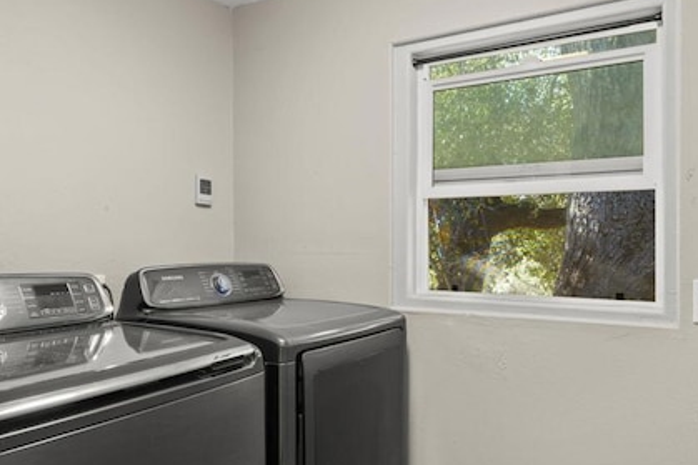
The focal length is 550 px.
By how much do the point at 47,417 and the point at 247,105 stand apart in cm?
182

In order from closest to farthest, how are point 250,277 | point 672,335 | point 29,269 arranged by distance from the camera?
point 672,335 → point 29,269 → point 250,277

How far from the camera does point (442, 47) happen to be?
2083mm

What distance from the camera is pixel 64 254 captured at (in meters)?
2.01

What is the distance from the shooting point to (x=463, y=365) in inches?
76.9

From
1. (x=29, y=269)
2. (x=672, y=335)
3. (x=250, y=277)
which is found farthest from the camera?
(x=250, y=277)

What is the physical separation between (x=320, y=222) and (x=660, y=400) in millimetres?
1415

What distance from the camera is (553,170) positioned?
1.91m

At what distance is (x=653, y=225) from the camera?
1.73 metres

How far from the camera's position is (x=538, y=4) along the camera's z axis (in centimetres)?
184

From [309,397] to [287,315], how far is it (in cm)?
34

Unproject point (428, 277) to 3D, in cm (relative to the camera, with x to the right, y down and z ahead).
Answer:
(32, 18, 218)

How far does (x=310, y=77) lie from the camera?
7.80 feet

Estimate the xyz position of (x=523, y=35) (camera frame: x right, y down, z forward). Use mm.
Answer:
(617, -689, 1918)

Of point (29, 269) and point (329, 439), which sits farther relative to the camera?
point (29, 269)

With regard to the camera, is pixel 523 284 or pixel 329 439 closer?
pixel 329 439

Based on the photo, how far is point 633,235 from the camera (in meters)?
1.79

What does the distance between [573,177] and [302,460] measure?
128 centimetres

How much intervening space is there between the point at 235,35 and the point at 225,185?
69 cm

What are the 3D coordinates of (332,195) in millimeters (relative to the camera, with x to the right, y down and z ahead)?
(-63, -149, 2302)

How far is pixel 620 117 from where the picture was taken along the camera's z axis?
1.80 m

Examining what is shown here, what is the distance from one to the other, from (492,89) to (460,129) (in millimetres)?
190

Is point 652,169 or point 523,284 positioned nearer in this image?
point 652,169
